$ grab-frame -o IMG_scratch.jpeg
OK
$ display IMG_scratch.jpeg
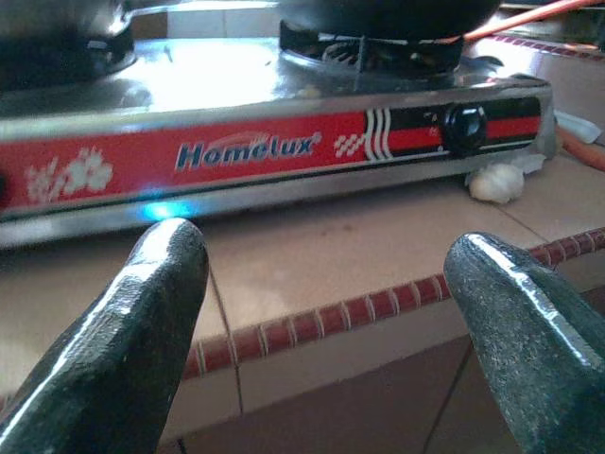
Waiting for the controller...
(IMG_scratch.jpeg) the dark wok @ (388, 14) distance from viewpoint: 0.366 metres.
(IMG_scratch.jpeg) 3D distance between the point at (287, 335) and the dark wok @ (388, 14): 0.312 metres.
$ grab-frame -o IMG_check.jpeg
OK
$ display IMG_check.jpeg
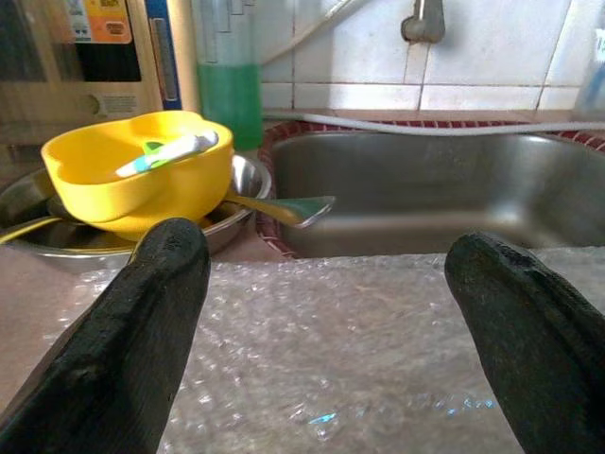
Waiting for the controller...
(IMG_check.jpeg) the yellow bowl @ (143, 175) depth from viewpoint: 0.186 metres.
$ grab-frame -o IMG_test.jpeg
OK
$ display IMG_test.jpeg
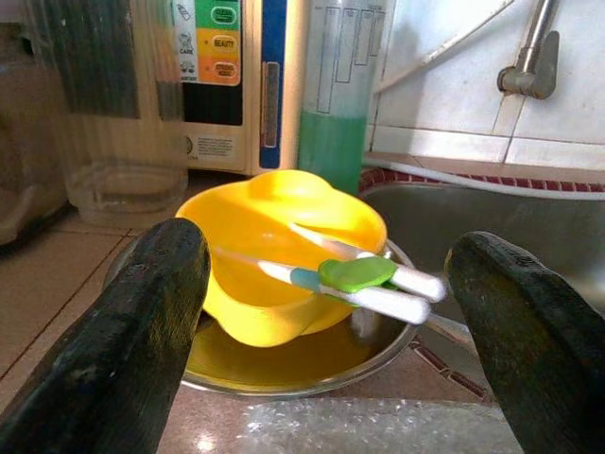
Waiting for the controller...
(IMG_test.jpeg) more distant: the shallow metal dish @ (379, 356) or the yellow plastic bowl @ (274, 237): The yellow plastic bowl.
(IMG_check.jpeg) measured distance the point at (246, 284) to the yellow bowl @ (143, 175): 0.074 metres.
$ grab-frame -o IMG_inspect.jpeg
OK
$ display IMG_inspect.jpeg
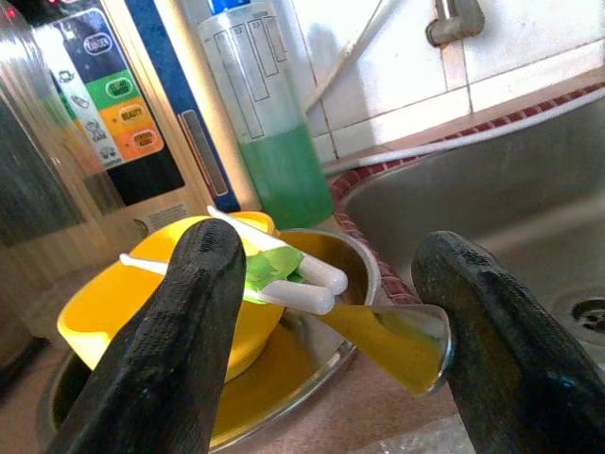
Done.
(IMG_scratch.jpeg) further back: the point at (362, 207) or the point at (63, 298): The point at (362, 207).
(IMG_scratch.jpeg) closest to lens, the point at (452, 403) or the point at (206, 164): The point at (206, 164).
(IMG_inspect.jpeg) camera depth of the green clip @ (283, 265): 0.138 metres.
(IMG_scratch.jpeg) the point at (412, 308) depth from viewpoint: 0.274 metres.
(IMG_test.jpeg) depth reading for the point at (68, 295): 0.221 metres.
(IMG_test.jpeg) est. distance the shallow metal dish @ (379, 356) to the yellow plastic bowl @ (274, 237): 0.109 metres.
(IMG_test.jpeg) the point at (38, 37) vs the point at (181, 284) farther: The point at (38, 37).
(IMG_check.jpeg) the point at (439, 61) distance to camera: 0.552 metres.
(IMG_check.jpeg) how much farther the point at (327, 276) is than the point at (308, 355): 0.039 metres.
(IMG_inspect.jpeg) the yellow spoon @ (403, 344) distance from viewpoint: 0.087 metres.
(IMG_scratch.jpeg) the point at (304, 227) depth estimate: 0.328 metres.
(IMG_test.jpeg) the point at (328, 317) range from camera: 0.159 metres.
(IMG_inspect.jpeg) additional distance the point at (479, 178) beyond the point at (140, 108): 0.162 metres.
